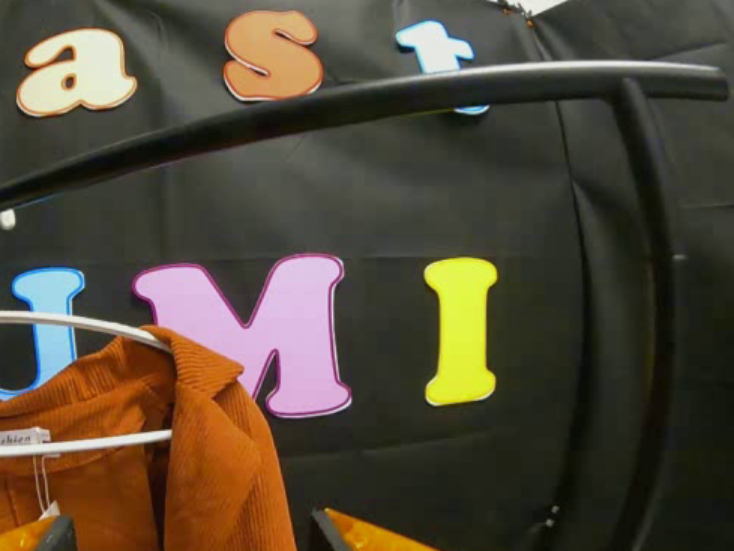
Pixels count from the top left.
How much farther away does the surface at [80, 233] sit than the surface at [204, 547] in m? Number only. 0.449
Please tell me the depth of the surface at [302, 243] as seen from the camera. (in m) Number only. 0.837
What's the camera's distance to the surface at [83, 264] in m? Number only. 0.692
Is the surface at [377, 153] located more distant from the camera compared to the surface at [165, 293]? Yes.
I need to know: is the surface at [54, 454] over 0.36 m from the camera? No.
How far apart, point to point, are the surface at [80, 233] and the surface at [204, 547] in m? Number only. 0.658
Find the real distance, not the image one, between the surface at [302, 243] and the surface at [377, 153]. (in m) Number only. 0.277
